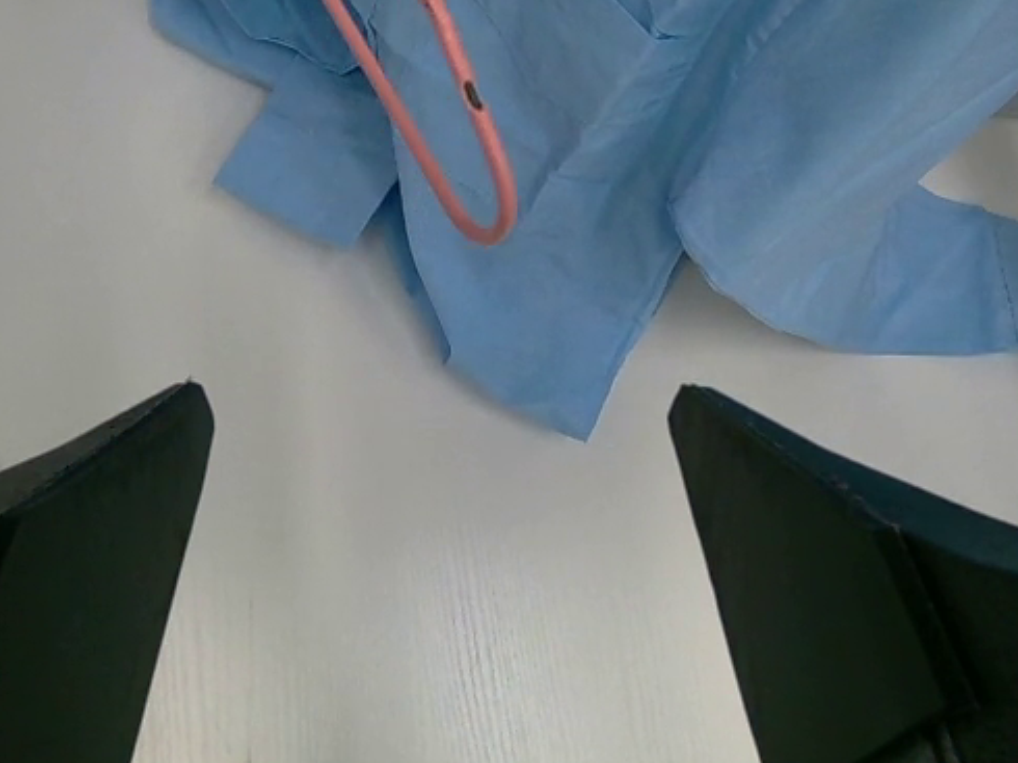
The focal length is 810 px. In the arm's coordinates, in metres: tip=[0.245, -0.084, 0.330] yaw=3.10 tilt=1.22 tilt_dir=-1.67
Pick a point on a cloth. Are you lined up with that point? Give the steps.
Cloth: pixel (738, 13)
Where the gripper would land, going straight down: (351, 534)
Gap right in the image ≈ 0.130 m
Gap up in the image ≈ 0.185 m
Image right, in the arm's axes = (cos(yaw), sin(yaw)) = (cos(3.10), sin(3.10)) = (-0.999, 0.042)
Image up, in the arm's axes = (-sin(yaw), cos(yaw)) = (-0.042, -0.999)
Move = gap right × image right + gap up × image up = 0.130 × (-0.999, 0.042) + 0.185 × (-0.042, -0.999) = (-0.138, -0.179) m
Goal = tip + move = (0.245, -0.084) + (-0.138, -0.179) = (0.107, -0.263) m
Distance to move = √((-0.138)² + (-0.179)²) = 0.226 m
Lined up (within 0.02 m)? 0.226 ≥ 0.02, so no
